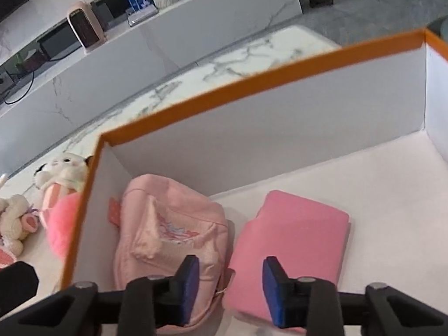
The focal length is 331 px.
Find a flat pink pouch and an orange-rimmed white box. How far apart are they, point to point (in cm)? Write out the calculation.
Flat pink pouch: at (294, 227), depth ≈ 24.6 cm
Orange-rimmed white box: at (264, 78), depth ≈ 24.1 cm
Gap across the image ≈ 11.6 cm
Depth gap = 24.6 − 24.1 = 0.5 cm
Distance = √(gap across the image² + depth gap²) = √(11.6² + 0.5²) = 11.6 cm
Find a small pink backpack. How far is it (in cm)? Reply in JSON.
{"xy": [166, 227], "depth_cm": 23.8}
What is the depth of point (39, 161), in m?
0.552
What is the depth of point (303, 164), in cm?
31.4
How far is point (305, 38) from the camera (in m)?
0.501
